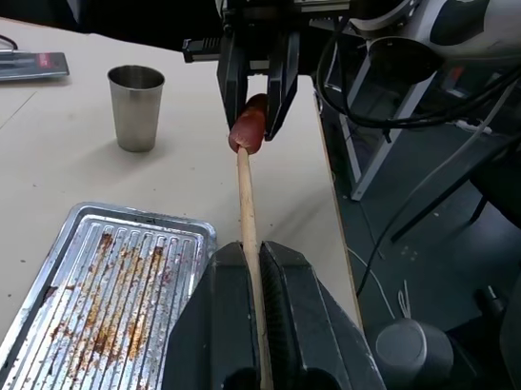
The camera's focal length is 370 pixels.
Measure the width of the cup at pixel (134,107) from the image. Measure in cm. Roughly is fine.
5 cm
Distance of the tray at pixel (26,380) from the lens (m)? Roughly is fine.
0.25 m
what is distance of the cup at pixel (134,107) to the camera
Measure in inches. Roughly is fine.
16 in
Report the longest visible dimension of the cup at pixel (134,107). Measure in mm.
97 mm
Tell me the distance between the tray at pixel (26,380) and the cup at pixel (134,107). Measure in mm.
288 mm
